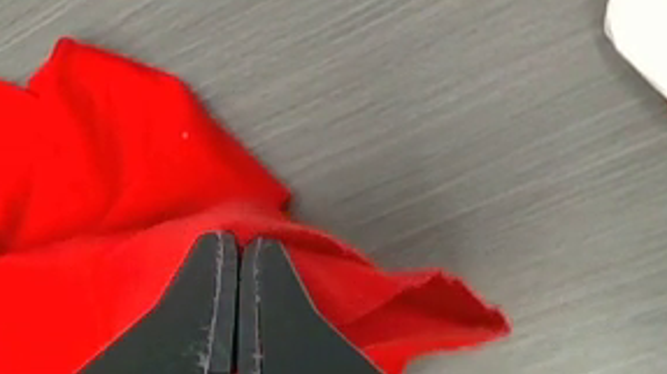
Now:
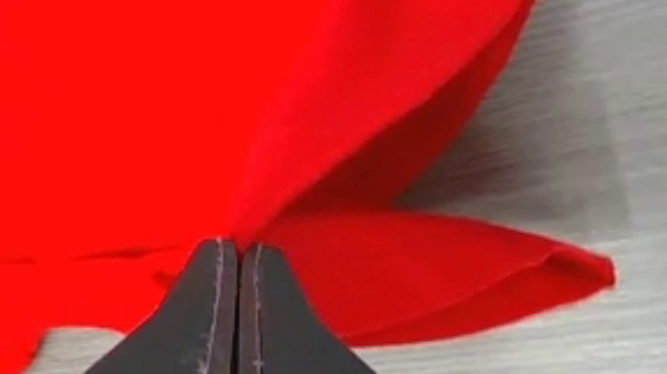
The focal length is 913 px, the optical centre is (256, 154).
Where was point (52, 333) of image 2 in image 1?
out of view
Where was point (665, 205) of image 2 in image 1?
[616, 341]
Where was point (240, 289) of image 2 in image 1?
on the gripper
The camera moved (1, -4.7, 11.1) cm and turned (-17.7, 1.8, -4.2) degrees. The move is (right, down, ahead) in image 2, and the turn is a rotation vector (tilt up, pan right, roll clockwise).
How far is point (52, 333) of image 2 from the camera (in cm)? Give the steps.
Same point in image 1: out of view, so can't triangulate
Depth by eye ≈ 38.7 cm
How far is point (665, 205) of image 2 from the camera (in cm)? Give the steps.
Same point in image 1: (616, 341)
Lens distortion: small
With the camera's turn undone = (616, 341) rotated by (17.7, -1.8, 4.2) degrees = (573, 80)
Shift in y = 80 - 205 = -125 px
Pixels from centre = 80 - 154 = -74 px
Depth = (focal length * move down - pixels from centre * move ahead) / shift = (913 * (-4.7) - (-74) * 11.1) / (-125) = (-4291.1 - (-821.4)) / (-125) = -3469.7 / (-125) = 27.8 cm
